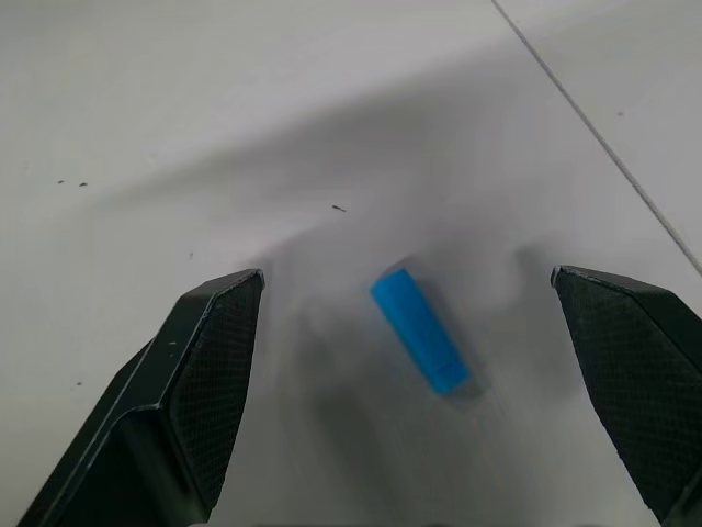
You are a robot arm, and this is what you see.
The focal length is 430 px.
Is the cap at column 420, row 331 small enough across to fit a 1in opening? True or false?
true
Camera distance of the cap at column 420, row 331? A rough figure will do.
About 0.11m from the camera.
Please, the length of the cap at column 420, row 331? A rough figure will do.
It measures roughly 0.03m.
